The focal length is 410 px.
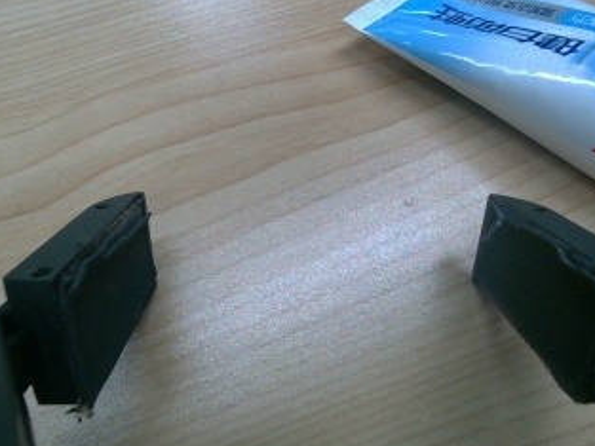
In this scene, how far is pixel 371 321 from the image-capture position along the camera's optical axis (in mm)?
99

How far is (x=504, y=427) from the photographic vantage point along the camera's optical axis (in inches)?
3.56

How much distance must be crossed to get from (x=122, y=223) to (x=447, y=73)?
0.311ft

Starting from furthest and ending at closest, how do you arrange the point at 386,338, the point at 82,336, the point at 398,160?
the point at 398,160 → the point at 386,338 → the point at 82,336

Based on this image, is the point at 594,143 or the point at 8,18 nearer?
the point at 594,143

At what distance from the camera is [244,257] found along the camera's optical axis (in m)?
0.105

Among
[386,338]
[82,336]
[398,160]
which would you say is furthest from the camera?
[398,160]

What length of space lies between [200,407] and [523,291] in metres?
0.071

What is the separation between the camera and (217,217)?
0.358ft

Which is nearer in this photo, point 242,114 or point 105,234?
point 105,234

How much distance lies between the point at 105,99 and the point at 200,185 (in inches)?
1.71

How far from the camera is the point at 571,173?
0.119m

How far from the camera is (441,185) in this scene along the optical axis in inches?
4.56

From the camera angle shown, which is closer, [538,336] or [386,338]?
[538,336]

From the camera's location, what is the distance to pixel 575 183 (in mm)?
118

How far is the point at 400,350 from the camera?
0.097 m

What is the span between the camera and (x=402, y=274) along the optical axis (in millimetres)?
105

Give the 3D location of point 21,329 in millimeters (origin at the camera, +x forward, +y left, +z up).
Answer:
(60, 41, -16)

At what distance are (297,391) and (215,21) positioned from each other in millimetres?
120

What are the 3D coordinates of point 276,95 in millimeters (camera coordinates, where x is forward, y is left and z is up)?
(127, 7, 39)

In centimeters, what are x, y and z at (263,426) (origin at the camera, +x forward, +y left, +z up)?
(8.9, 0.7, -4.4)

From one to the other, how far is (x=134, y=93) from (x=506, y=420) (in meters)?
0.132

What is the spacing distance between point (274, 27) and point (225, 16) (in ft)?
0.059
